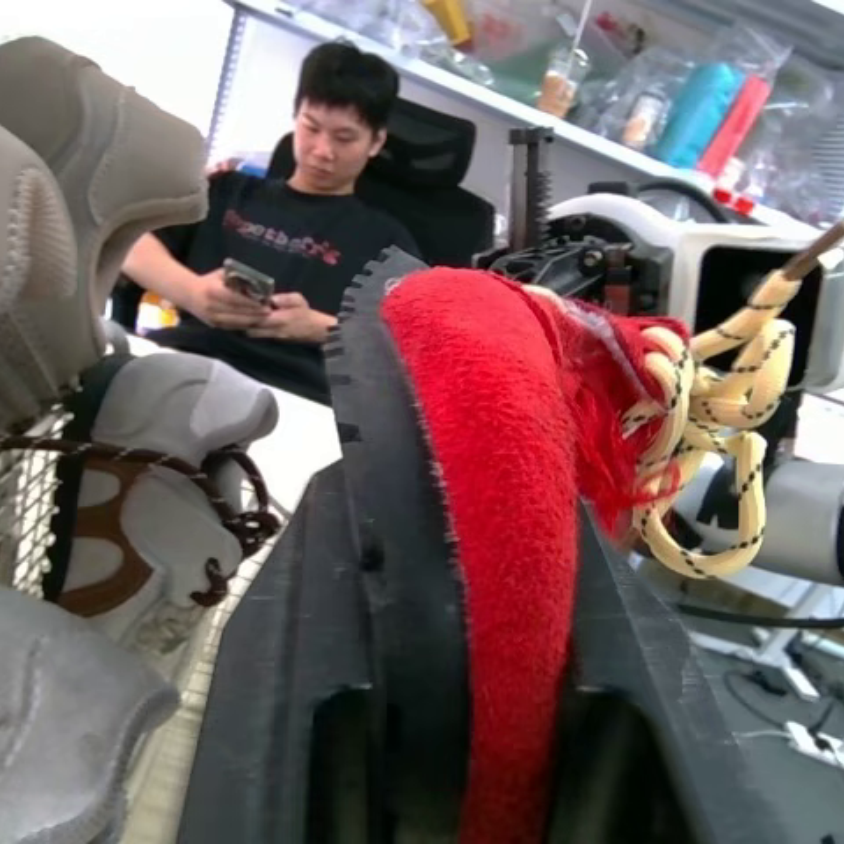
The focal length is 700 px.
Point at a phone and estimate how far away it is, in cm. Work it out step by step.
Pixel: (243, 280)
Opposite edges: (224, 271), (274, 293)
Apparent size = sqrt((274 - 224)**2 + (293 - 271)**2) = 55 px
Physical size ~ 8.0 cm
Distance from the camera = focal length * physical size / apparent size = 700 * 8.0 / 55 = 101.8 cm
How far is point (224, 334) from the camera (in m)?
1.104
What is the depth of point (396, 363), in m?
0.078
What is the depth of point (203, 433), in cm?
23.0
